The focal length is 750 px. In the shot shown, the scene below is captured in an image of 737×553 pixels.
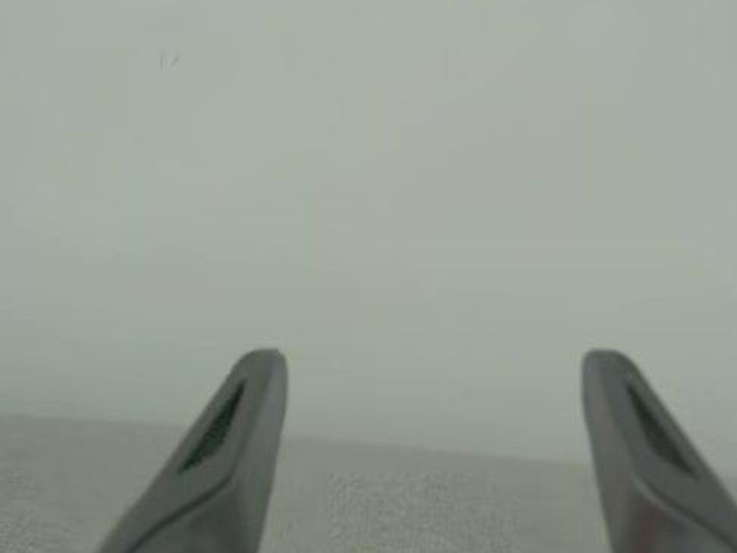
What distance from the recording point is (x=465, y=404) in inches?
25.53

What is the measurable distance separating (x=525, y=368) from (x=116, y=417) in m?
0.397

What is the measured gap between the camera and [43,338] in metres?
0.730

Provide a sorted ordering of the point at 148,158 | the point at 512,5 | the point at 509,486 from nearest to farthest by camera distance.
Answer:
the point at 509,486, the point at 512,5, the point at 148,158

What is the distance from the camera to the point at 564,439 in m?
0.636

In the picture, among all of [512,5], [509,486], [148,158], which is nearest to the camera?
[509,486]

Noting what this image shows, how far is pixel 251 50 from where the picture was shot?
24.13 inches

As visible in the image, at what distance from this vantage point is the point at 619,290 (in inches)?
23.46

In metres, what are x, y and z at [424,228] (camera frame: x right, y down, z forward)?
(0.046, -0.039, 0.618)

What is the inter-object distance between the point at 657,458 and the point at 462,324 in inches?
21.67

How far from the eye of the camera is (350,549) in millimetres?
378

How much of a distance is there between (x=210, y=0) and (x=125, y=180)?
0.555ft

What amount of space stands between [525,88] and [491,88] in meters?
0.025

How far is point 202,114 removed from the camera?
2.087ft

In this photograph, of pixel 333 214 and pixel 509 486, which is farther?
pixel 333 214

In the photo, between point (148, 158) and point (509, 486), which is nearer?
point (509, 486)

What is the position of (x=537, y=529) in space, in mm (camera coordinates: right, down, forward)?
(92, 138, 394)

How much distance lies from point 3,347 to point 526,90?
54.8 centimetres

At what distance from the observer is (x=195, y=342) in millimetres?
693

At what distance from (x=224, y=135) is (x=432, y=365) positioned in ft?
0.857

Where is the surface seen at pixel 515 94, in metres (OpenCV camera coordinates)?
(0.113, -0.139, 0.575)

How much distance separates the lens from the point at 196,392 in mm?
704

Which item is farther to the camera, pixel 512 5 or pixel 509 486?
pixel 512 5
